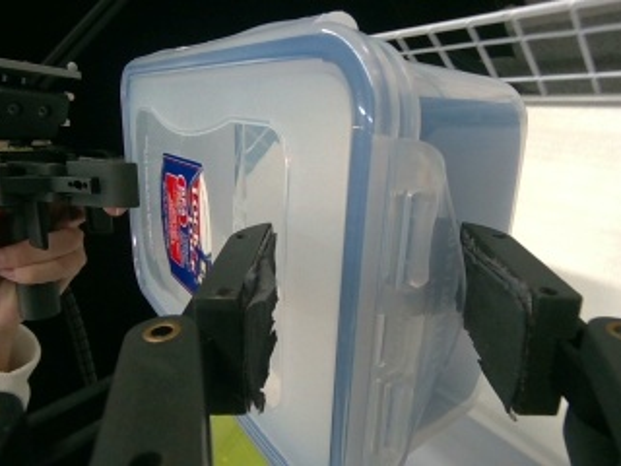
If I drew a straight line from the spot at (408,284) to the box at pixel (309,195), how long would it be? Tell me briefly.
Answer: From the spot at (408,284) to the box at pixel (309,195) it is 0.028 m.
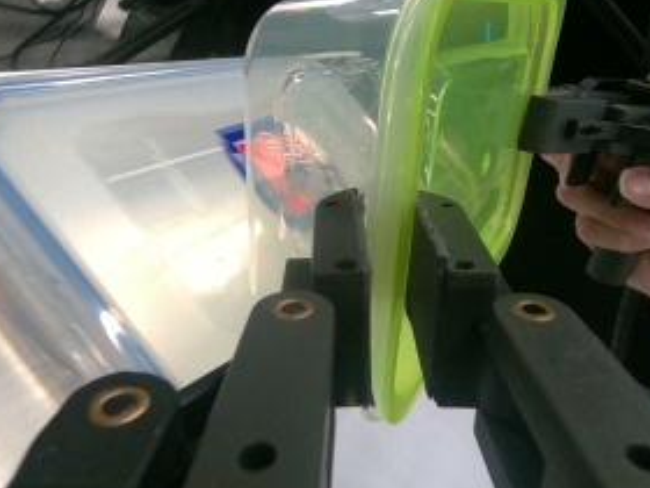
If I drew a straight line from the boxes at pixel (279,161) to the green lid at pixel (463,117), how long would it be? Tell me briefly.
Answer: From the boxes at pixel (279,161) to the green lid at pixel (463,117) it is 0.076 m.
